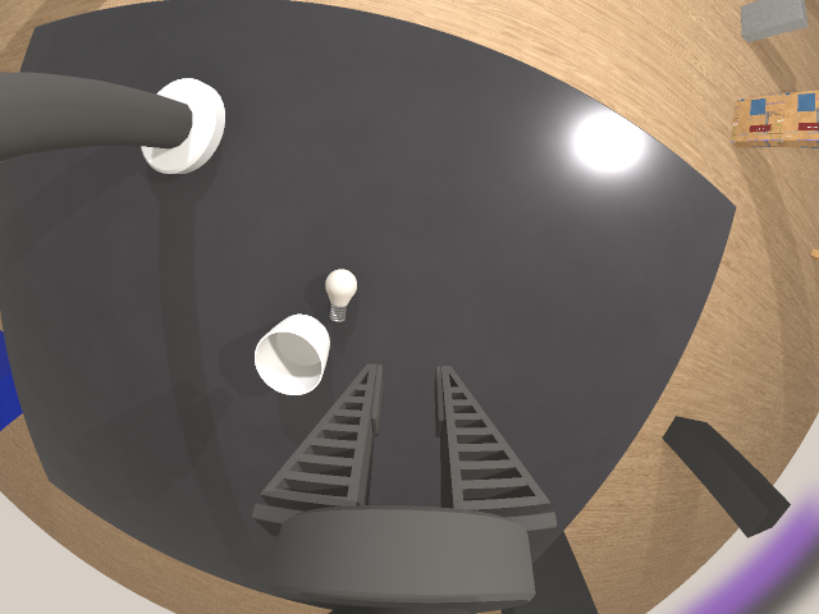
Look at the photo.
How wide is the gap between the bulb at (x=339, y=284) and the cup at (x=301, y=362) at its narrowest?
14 mm
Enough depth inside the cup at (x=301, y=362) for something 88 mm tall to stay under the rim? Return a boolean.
False
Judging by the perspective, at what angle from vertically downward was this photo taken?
18°
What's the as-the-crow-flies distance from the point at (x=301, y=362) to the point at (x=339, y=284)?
97 mm
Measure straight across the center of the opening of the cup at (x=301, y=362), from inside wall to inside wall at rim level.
57 mm
